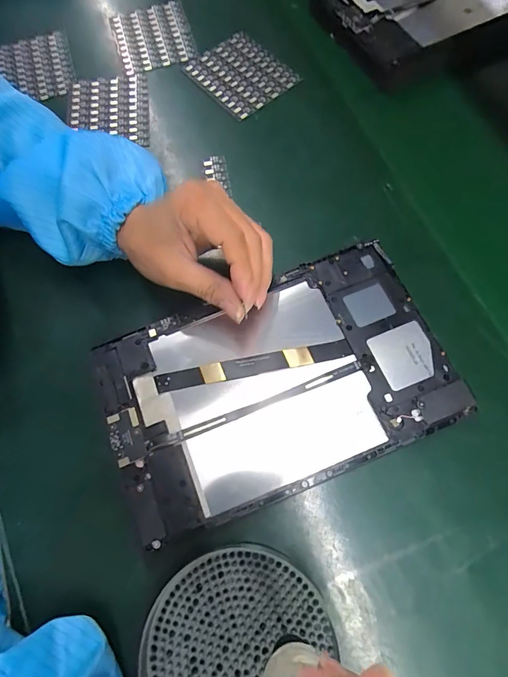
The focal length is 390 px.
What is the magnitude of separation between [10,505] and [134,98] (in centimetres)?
40.2

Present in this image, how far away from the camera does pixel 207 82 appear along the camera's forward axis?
40.8cm

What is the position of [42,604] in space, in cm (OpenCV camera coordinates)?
(-14.1, 17.8, 25.5)

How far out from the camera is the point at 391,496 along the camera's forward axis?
0.260 metres

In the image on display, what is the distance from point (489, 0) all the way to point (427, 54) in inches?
5.11

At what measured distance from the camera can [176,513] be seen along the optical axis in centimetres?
25.2

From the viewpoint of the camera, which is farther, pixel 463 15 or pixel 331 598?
pixel 463 15

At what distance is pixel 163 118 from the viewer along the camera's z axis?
1.338 feet

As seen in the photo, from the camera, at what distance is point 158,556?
257mm

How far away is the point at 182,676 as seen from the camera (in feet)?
0.757

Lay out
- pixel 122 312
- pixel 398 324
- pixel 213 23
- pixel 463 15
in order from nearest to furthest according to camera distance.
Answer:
pixel 398 324 → pixel 122 312 → pixel 463 15 → pixel 213 23

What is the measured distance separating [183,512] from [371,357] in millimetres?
169

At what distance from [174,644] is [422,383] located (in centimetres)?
23.2

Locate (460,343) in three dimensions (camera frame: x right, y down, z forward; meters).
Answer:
(0.161, 0.004, 0.304)

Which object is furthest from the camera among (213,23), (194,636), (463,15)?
(213,23)

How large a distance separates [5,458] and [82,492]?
64 millimetres

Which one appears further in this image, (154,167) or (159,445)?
(154,167)

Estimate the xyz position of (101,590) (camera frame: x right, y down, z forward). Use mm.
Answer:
(-103, 169, 257)

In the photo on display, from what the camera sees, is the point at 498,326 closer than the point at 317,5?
Yes

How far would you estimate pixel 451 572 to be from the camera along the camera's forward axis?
0.245 m

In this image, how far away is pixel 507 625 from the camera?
0.234 meters

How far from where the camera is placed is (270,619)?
0.237m

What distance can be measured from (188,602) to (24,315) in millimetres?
263
